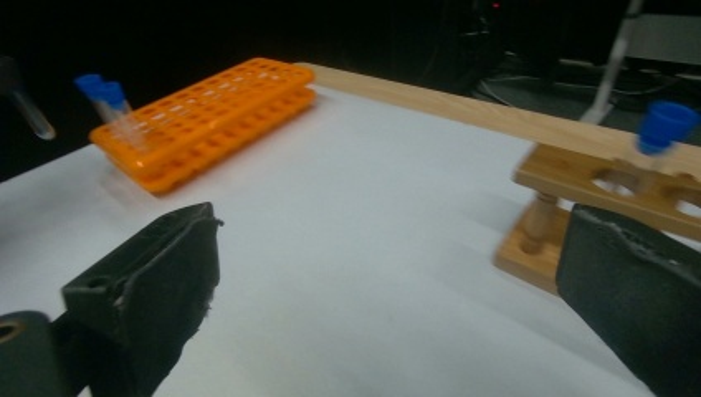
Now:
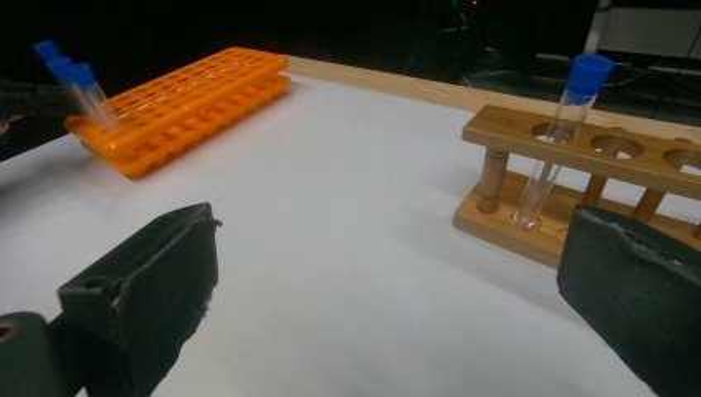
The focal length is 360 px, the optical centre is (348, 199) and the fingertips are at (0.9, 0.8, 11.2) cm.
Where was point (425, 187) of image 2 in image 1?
[461, 218]
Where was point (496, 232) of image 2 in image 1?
[540, 274]
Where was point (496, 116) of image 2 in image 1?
[551, 158]
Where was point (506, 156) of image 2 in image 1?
[557, 199]
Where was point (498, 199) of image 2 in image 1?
[544, 240]
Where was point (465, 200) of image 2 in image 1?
[507, 238]
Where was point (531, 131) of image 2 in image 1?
[590, 177]
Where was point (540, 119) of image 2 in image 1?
[599, 163]
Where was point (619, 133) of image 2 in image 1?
[691, 184]
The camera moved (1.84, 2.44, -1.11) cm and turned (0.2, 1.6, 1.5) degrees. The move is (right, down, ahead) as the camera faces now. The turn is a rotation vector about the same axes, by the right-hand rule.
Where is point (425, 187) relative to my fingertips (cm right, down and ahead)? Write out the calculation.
In image 1: (461, 218)
Lens distortion: small
Corrected for the turn = (461, 218) rotated by (-0.2, -1.6, -1.5) degrees = (451, 216)
Parallax in y = 216 - 187 = 29 px
Pixels from centre = 216 - 199 = 17 px
Depth = (focal length × move down - pixels from centre × move ahead) / parallax = (360 × 2.44 - 17 × (-1.11)) / 29 = (878.4 - (-18.87)) / 29 = 897.27 / 29 = 30.9 cm
Right of the camera = (x - centre x) × depth / focal length = (425 - 348) × 30.9 / 360 = 6.6 cm
Down from the camera = (y - centre y) × depth / focal length = (187 - 199) × 30.9 / 360 = -1.0 cm
From the fingertips = (right, down, depth) - fingertips = (6.6, -1.0, 30.9) - (0.9, 0.8, 11.2) = (5.7, -1.8, 19.7) cm
Is that point where the fingertips would close? no
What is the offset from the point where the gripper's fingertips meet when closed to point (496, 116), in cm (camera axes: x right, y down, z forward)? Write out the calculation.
In image 1: (551, 158)
Lens distortion: small
Corrected for the turn = (551, 158) rotated by (-0.2, -1.6, -1.5) degrees = (537, 155)
Parallax in x = 537 - 496 = 41 px
Pixels from centre = 537 - 348 = 189 px
Depth = (focal length × move right - pixels from centre × move ahead) / parallax = (360 × 1.84 - 189 × (-1.11)) / 41 = (662.4 - (-209.79)) / 41 = 872.19 / 41 = 21.3 cm
Right of the camera = (x - centre x) × depth / focal length = (496 - 348) × 21.3 / 360 = 8.8 cm
Down from the camera = (y - centre y) × depth / focal length = (116 - 199) × 21.3 / 360 = -4.9 cm
From the fingertips = (right, down, depth) - fingertips = (8.8, -4.9, 21.3) - (0.9, 0.8, 11.2) = (7.9, -5.7, 10.1) cm
Is that point where the fingertips would close? no
